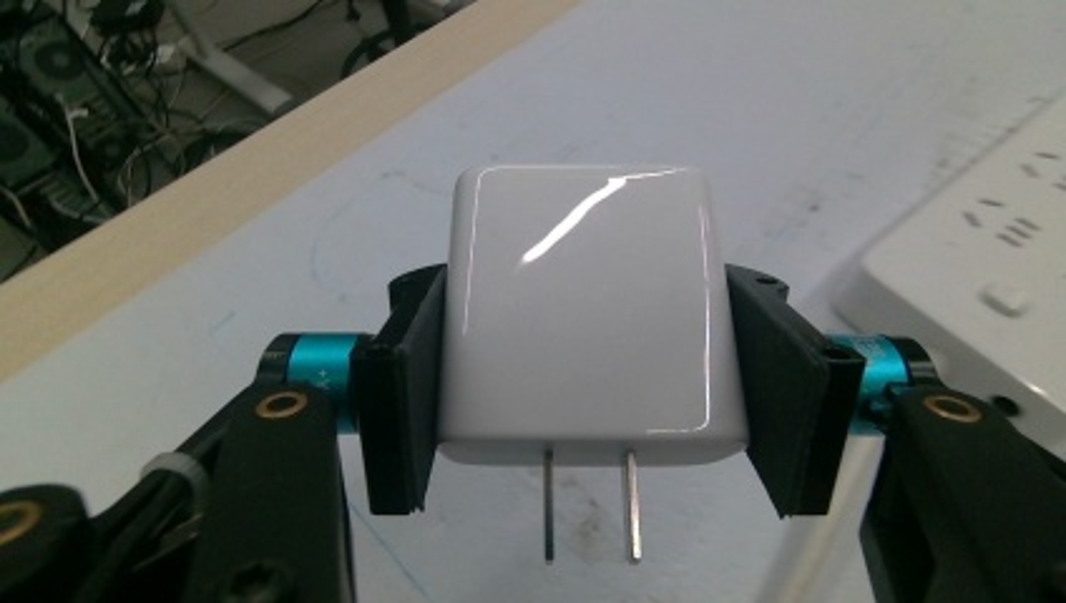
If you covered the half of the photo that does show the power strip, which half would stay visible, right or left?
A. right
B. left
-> B. left
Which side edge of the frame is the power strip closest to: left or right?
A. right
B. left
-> A. right
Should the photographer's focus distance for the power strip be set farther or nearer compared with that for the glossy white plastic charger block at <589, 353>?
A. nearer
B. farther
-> B. farther
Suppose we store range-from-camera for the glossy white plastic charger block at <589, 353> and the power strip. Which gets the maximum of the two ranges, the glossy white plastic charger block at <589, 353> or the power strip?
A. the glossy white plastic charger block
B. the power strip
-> B. the power strip
